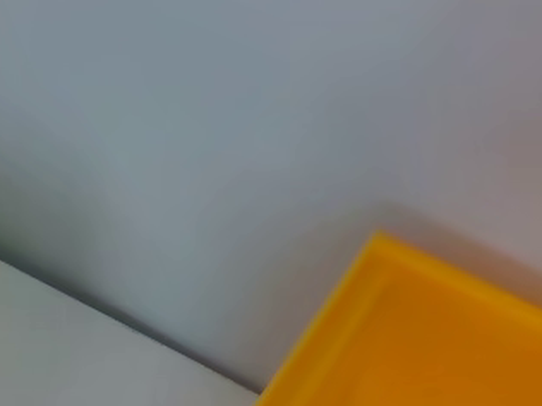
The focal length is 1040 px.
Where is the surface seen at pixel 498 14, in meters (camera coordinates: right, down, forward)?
(0.059, -0.049, 0.282)

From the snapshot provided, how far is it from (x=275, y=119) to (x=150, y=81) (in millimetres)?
48

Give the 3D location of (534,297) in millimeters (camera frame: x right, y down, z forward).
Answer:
(81, 29, 327)

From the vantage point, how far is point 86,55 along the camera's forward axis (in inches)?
14.29

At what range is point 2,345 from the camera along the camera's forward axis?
1.325 feet

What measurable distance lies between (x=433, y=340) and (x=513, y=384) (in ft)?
0.088

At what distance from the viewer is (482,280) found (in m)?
0.332

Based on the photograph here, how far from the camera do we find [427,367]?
33.0 cm

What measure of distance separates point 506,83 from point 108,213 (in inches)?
6.80

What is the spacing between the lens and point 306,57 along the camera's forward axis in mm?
317

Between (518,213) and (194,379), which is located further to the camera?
(194,379)

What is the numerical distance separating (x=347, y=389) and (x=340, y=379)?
0.020 meters

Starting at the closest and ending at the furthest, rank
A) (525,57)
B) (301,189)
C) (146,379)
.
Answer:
(525,57) < (301,189) < (146,379)

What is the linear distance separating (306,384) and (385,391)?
0.064m

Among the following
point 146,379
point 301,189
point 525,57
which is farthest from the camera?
point 146,379

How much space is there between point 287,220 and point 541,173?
0.298 ft

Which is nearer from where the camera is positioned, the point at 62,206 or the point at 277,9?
the point at 277,9

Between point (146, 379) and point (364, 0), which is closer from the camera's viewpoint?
point (364, 0)

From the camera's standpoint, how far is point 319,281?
0.367 meters

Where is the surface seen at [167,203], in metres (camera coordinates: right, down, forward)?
(-0.038, 0.000, 0.383)

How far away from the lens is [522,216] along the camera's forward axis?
1.026ft

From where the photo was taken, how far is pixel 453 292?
1.021ft

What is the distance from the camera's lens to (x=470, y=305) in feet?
1.020
